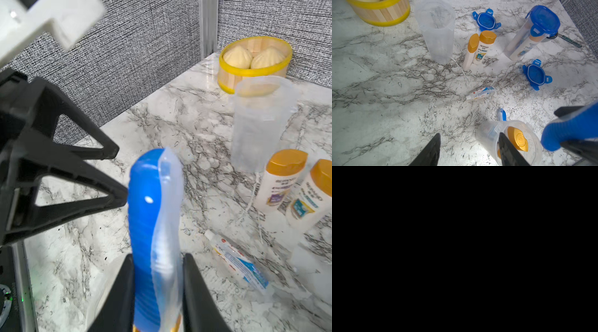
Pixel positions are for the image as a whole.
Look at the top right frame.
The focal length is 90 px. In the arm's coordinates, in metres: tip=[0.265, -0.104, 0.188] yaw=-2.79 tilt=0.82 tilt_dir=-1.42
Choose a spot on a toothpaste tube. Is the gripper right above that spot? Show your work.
Toothpaste tube: pixel (481, 93)
Spot straight below the gripper: (455, 125)
Offset right in the image ≈ 0.075 m
Offset up in the image ≈ 0.086 m
Image right, in the arm's axes = (cos(yaw), sin(yaw)) = (cos(-2.79), sin(-2.79)) = (-0.939, -0.344)
Image up, in the arm's axes = (-sin(yaw), cos(yaw)) = (0.344, -0.939)
Move = offset right · image right + offset up · image up = 0.075 · (-0.939, -0.344) + 0.086 · (0.344, -0.939) = (-0.041, -0.107) m
New position = tip + move = (0.265, -0.104) + (-0.041, -0.107) = (0.224, -0.211) m
Distance to move = √((-0.041)² + (-0.107)²) = 0.115 m
Lined up (within 0.02 m)? 0.115 ≥ 0.02, so no
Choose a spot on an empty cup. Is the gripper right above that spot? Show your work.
Empty cup: pixel (437, 32)
Spot straight below the gripper: (455, 125)
Offset right in the image ≈ -0.051 m
Offset up in the image ≈ 0.169 m
Image right, in the arm's axes = (cos(yaw), sin(yaw)) = (cos(-2.79), sin(-2.79)) = (-0.939, -0.344)
Image up, in the arm's axes = (-sin(yaw), cos(yaw)) = (0.344, -0.939)
Move = offset right · image right + offset up · image up = -0.051 · (-0.939, -0.344) + 0.169 · (0.344, -0.939) = (0.106, -0.141) m
New position = tip + move = (0.265, -0.104) + (0.106, -0.141) = (0.371, -0.245) m
Distance to move = √(0.106² + (-0.141)²) = 0.176 m
Lined up (within 0.02 m)? 0.176 ≥ 0.02, so no
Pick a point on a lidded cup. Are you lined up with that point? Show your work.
Lidded cup: pixel (533, 32)
Spot straight below the gripper: (455, 125)
Offset right in the image ≈ 0.188 m
Offset up in the image ≈ 0.216 m
Image right, in the arm's axes = (cos(yaw), sin(yaw)) = (cos(-2.79), sin(-2.79)) = (-0.939, -0.344)
Image up, in the arm's axes = (-sin(yaw), cos(yaw)) = (0.344, -0.939)
Move = offset right · image right + offset up · image up = 0.188 · (-0.939, -0.344) + 0.216 · (0.344, -0.939) = (-0.102, -0.267) m
New position = tip + move = (0.265, -0.104) + (-0.102, -0.267) = (0.163, -0.371) m
Distance to move = √((-0.102)² + (-0.267)²) = 0.286 m
Lined up (within 0.02 m)? 0.286 ≥ 0.02, so no
